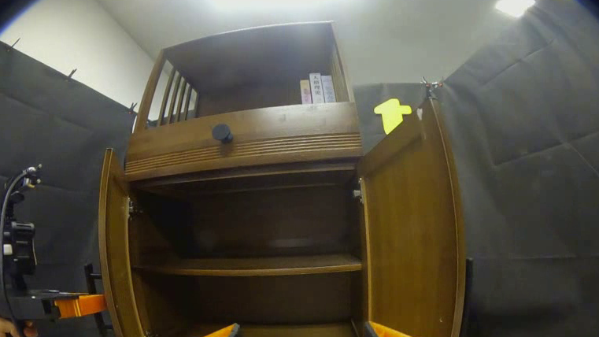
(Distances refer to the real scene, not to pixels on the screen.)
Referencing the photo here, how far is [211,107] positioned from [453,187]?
95.7 cm

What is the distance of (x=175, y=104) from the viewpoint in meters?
0.858

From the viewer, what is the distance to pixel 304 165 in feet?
1.738

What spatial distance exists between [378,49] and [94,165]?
1773 mm

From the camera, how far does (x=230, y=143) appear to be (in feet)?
1.727

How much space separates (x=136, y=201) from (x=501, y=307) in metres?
1.206

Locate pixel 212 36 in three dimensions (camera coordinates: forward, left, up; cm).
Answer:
(70.6, 28.3, 51.6)

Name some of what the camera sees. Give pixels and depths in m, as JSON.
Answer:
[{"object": "wooden shoe cabinet", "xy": [253, 138], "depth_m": 0.532}, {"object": "inner shelf", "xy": [253, 266], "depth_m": 0.512}, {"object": "round knob", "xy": [221, 133], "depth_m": 0.498}]

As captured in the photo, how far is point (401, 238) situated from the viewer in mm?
324

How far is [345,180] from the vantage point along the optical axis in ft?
2.323

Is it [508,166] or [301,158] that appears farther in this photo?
[508,166]

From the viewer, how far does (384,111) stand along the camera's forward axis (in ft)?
4.380

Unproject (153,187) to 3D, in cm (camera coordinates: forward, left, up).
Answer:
(53.2, 34.9, -3.5)

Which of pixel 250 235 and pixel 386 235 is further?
pixel 250 235

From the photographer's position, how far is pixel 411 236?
0.293m

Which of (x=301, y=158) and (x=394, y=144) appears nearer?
(x=394, y=144)

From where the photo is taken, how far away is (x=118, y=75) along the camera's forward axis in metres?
1.398

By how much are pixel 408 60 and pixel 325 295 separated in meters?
1.571
